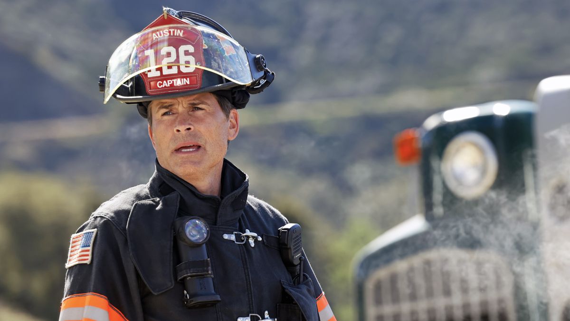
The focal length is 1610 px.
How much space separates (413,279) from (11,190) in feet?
83.4

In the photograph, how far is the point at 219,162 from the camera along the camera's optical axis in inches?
214

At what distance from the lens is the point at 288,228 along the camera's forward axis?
17.9ft

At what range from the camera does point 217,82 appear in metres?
5.30

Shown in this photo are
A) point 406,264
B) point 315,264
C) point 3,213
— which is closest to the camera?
point 406,264

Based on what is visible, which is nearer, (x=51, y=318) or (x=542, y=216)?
(x=542, y=216)

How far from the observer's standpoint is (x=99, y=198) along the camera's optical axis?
107 feet

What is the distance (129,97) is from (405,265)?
773cm

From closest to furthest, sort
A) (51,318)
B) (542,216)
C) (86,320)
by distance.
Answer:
(86,320)
(542,216)
(51,318)

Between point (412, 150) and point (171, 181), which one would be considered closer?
point (171, 181)

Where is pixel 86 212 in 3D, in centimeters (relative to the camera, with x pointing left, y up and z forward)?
(375, -99, 3037)

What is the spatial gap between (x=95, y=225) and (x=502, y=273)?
6.68m

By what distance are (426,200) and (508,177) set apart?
5.26ft

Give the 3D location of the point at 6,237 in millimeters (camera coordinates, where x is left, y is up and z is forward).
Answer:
(5590, -1537, 32375)

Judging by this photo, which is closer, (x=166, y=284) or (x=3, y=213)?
(x=166, y=284)

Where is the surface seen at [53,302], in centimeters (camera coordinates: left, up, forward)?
(420, -257, 2919)

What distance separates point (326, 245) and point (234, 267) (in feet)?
179

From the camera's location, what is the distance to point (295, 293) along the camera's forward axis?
5.27 m

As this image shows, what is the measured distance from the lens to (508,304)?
11000 mm

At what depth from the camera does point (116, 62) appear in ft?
17.6

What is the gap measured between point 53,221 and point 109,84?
2778 centimetres

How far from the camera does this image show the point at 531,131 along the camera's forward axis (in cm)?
1117

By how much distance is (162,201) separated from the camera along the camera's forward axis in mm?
5023
